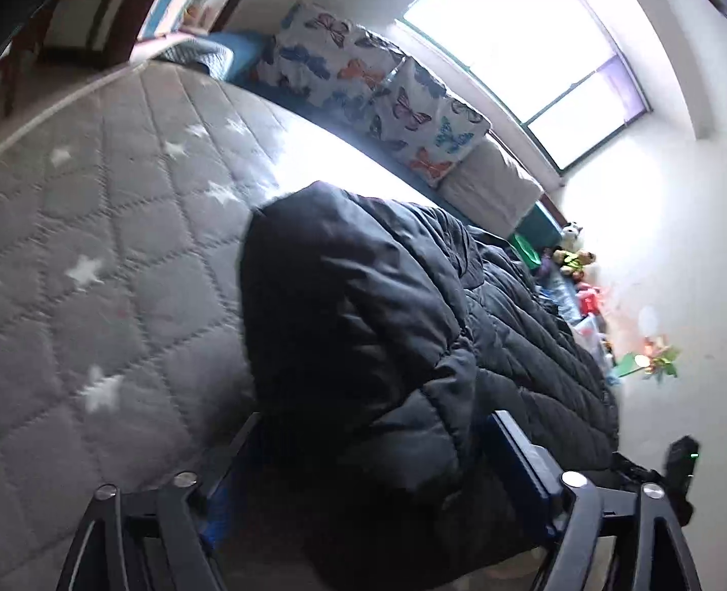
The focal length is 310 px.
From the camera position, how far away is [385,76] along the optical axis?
4.451 ft

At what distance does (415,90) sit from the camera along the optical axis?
1.421m

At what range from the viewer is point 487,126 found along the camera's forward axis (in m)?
1.566

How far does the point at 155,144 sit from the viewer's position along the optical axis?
0.220m

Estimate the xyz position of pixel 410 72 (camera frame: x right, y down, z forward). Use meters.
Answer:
(0.238, -1.235, 1.353)

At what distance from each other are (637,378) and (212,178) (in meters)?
2.227

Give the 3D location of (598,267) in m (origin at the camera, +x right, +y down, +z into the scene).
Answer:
(1.923, -0.286, 1.987)

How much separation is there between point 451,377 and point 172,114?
376 mm

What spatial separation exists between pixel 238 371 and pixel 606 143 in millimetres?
3727

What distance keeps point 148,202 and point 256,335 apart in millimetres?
171

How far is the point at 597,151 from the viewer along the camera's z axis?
7.542 feet

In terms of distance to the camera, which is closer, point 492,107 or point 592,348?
point 592,348

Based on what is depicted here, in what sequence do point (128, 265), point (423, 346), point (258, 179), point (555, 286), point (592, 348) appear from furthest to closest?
point (555, 286) > point (592, 348) > point (258, 179) > point (128, 265) > point (423, 346)

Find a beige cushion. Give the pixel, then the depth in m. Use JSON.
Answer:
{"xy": [489, 190], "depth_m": 1.794}

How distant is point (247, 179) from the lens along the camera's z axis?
0.269 m

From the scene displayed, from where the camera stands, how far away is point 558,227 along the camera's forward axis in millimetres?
2213

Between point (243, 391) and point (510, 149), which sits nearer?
point (243, 391)

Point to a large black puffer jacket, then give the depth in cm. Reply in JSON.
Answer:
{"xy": [357, 307], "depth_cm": 10.6}

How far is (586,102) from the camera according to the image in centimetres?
197.9
